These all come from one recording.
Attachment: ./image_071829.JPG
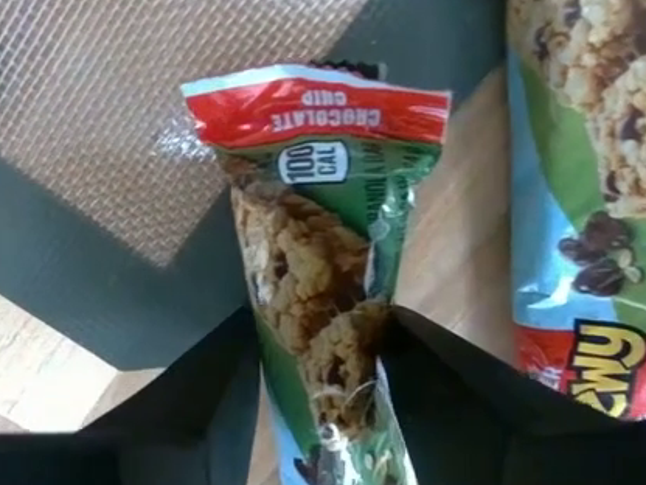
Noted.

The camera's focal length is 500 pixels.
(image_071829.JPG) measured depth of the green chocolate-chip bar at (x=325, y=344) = 0.08 meters
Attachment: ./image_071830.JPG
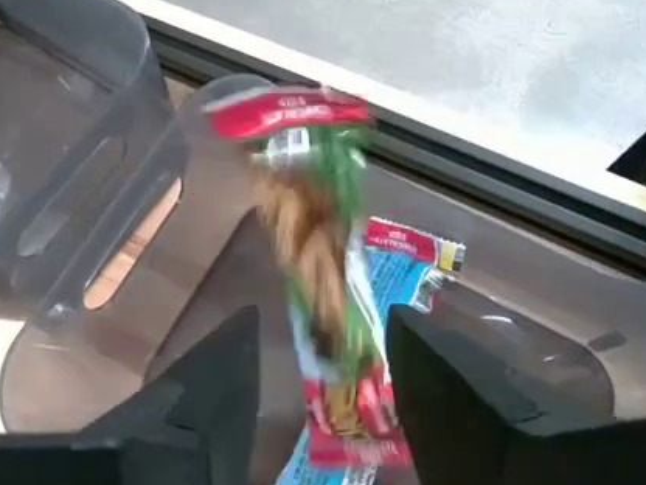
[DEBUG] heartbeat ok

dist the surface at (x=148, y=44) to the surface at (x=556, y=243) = 0.19 meters
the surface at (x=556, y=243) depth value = 0.23 meters
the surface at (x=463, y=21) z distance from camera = 1.36 meters
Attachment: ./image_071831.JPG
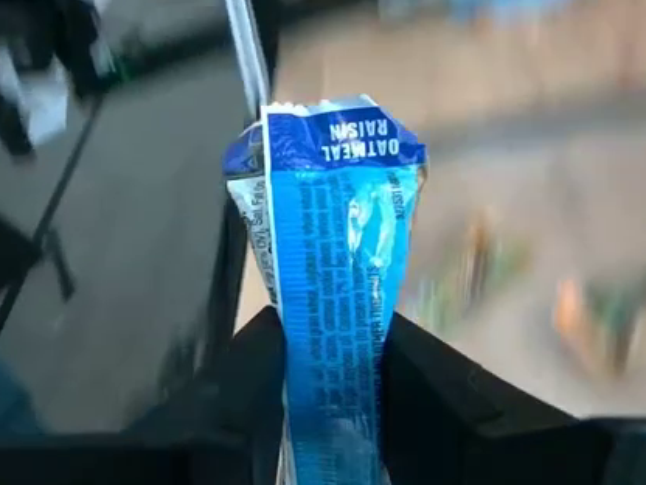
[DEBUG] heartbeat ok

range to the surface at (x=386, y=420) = 0.09 meters
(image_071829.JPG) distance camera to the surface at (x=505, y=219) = 0.10 meters
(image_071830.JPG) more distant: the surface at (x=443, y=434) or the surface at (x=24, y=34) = the surface at (x=24, y=34)
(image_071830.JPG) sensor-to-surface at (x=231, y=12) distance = 1.43 meters
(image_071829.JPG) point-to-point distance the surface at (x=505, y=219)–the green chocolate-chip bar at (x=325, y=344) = 0.04 meters
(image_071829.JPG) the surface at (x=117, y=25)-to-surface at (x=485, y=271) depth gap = 0.02 meters
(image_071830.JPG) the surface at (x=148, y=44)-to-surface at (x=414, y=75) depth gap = 1.13 meters
